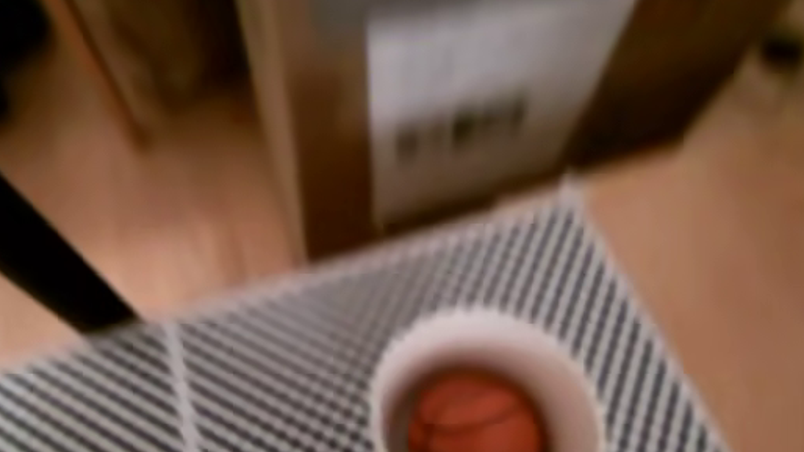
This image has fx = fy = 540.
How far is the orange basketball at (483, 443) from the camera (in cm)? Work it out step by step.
Physical size ~ 6.4 cm
Opposite edges: (409, 443), (546, 443)
Apparent size = 546 - 409 = 137 px
Distance from the camera = focal length * physical size / apparent size = 540 * 6.4 / 137 = 25.2 cm
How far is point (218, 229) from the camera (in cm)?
90.1
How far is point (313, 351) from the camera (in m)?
0.32
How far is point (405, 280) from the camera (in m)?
0.34
